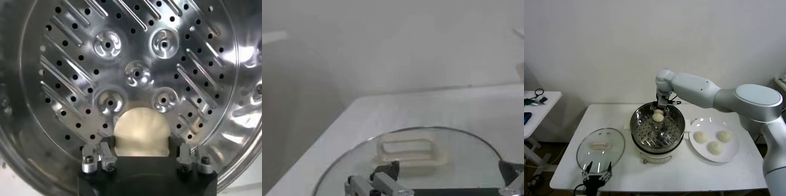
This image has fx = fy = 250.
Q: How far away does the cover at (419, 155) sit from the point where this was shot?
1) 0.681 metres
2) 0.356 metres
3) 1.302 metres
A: 2
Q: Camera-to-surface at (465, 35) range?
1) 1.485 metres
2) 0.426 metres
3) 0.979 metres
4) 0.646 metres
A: 4
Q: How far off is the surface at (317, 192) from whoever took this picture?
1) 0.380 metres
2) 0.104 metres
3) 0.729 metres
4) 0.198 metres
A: 1
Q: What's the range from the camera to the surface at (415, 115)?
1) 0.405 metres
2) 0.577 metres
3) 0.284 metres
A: 2
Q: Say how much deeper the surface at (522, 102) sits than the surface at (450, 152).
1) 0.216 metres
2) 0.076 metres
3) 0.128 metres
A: 3
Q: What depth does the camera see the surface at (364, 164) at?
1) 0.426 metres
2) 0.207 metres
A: 1
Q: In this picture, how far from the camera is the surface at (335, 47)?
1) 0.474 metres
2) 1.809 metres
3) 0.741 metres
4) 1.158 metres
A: 3
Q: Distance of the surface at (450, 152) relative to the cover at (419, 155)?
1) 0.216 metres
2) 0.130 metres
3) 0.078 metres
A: 3
